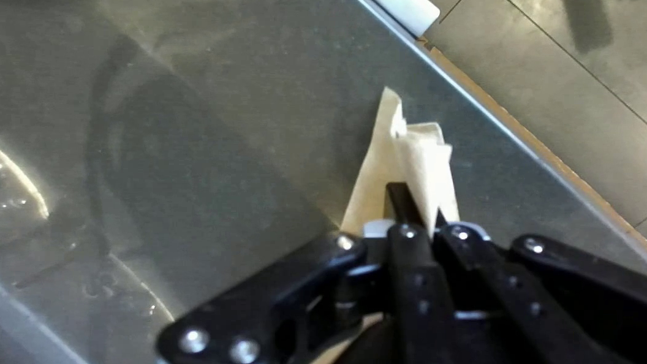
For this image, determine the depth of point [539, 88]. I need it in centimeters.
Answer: Looks like 97.2 cm.
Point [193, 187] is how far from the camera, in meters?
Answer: It's roughly 0.209 m from the lens.
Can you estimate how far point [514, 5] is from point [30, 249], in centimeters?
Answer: The distance is about 97.2 cm.
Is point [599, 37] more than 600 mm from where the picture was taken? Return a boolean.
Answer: True
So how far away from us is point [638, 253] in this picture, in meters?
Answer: 0.168 m or so.
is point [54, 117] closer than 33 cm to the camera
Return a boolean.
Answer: True
